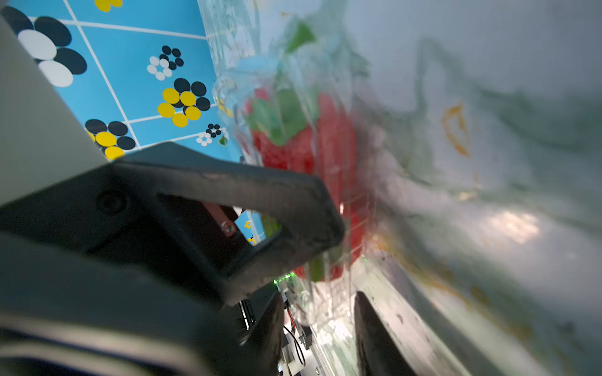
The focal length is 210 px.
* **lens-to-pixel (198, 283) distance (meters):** 0.089
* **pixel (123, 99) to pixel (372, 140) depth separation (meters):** 0.305
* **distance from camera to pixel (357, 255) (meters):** 0.105
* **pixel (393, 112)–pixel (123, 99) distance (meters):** 0.506
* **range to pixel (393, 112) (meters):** 0.068
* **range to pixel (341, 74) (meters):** 0.083
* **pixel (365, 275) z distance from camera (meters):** 0.111
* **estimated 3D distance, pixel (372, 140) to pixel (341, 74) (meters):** 0.028
